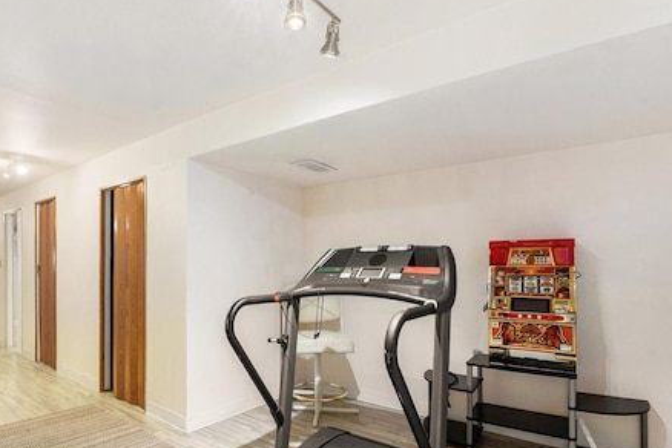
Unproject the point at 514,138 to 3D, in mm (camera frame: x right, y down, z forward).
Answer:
(1204, -573, 3182)

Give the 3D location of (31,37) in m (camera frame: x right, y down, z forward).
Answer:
(-1.58, -0.96, 2.07)

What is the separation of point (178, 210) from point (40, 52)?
1.53 metres

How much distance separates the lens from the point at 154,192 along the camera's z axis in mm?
3678

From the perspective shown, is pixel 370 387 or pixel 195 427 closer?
pixel 195 427

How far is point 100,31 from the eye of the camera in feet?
6.81

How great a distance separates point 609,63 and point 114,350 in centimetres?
452

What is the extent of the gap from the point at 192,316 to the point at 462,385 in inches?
84.9

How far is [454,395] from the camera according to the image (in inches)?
148

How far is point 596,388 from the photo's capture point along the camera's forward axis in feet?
10.6

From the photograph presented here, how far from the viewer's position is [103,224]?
417cm

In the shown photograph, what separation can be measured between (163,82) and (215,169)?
3.61ft

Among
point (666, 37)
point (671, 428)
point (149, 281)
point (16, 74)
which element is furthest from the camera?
point (149, 281)

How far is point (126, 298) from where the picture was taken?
391 cm

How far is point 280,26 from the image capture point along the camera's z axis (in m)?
2.16

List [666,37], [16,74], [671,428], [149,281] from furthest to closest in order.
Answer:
[149,281]
[671,428]
[16,74]
[666,37]

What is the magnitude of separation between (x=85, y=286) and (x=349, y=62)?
3.70m

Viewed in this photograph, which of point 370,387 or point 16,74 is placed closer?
point 16,74

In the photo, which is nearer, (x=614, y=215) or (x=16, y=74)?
(x=16, y=74)

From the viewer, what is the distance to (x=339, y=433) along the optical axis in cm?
258

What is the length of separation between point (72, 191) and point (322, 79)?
3.58 meters

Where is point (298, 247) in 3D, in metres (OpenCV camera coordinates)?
(-0.44, 0.27, 4.64)

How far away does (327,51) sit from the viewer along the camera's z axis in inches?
76.3
